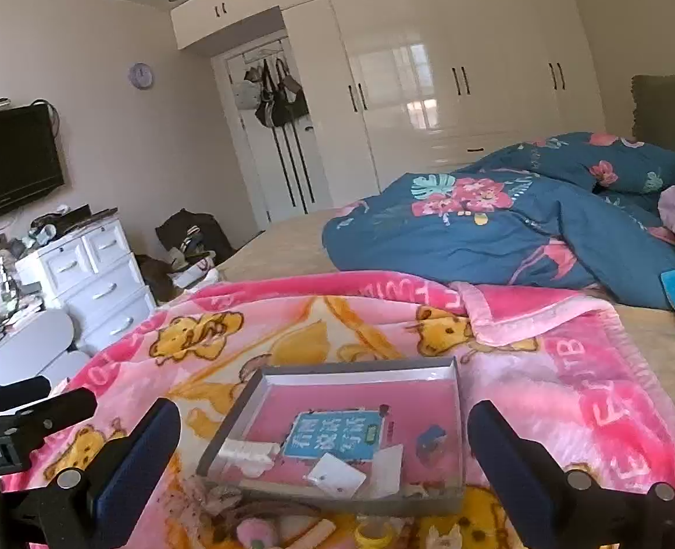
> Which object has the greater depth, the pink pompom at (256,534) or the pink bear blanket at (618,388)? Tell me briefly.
The pink bear blanket is farther.
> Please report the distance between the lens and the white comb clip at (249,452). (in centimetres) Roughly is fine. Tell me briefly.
I'd say 37 cm.
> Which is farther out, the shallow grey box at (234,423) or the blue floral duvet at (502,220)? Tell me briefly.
That would be the blue floral duvet.
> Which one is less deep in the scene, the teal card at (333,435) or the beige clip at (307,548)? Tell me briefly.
Pretty sure it's the beige clip.
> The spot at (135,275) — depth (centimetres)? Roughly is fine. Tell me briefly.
162 cm, roughly.
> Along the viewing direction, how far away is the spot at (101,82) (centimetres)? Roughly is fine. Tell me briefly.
It's roughly 171 cm from the lens.
